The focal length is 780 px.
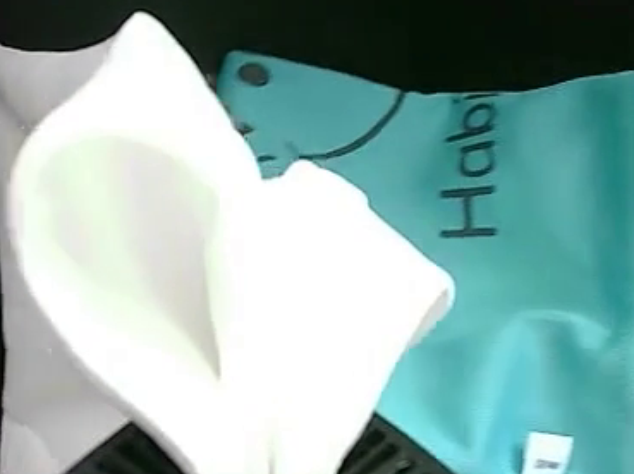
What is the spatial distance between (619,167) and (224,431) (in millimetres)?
183

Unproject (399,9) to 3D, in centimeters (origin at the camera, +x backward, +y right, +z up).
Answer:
(-32.5, 3.4, 9.4)

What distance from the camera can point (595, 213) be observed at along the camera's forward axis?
247 mm

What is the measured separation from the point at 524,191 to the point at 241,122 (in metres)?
0.097

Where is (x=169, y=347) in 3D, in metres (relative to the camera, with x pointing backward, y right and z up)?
(-0.111, -0.021, -0.016)

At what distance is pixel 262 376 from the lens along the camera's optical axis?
111 millimetres

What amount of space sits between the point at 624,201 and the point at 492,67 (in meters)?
0.103

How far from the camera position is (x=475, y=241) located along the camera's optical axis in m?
0.262

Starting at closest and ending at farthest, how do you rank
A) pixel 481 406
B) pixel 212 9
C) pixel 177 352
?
pixel 177 352, pixel 481 406, pixel 212 9

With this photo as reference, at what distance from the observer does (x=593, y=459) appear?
22.3 centimetres

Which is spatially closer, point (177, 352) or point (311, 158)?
point (177, 352)

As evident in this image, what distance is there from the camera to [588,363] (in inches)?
9.09

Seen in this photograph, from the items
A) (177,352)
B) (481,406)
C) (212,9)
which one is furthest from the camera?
(212,9)

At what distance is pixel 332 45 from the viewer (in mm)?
316

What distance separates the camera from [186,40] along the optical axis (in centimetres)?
30.5

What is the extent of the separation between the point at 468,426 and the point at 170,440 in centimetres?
14.5

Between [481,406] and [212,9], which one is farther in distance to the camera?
[212,9]

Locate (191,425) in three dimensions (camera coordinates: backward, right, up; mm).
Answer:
(-105, -17, -26)

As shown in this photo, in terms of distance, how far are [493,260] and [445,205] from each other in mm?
28

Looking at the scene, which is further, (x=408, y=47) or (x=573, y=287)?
(x=408, y=47)

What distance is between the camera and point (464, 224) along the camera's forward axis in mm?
266

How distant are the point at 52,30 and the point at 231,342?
227 millimetres

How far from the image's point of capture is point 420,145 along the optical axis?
0.284 m
